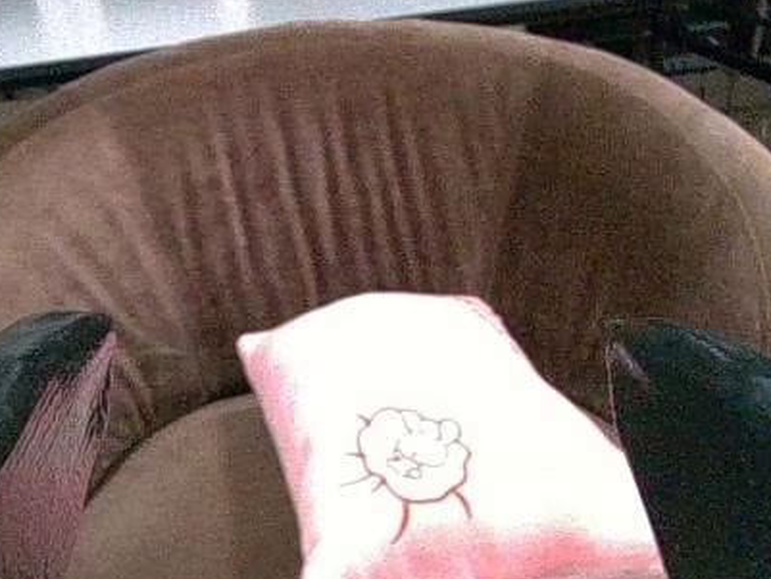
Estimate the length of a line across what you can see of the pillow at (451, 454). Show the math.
Physical span: about 22.0 cm
Endpoints: (290, 495), (591, 420)
Span in pixels = sqrt((591 - 290)^2 + (495 - 420)^2) = 310 px
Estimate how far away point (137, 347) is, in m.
0.77
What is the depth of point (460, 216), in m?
0.79
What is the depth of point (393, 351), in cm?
62.2
